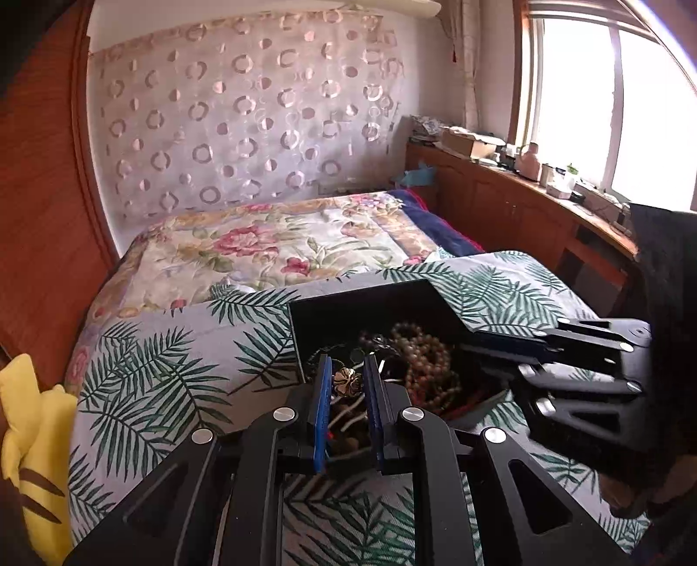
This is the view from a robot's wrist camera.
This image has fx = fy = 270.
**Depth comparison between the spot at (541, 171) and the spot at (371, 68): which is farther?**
spot at (371, 68)

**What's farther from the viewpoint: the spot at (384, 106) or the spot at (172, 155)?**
spot at (384, 106)

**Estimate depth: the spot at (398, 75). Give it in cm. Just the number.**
154

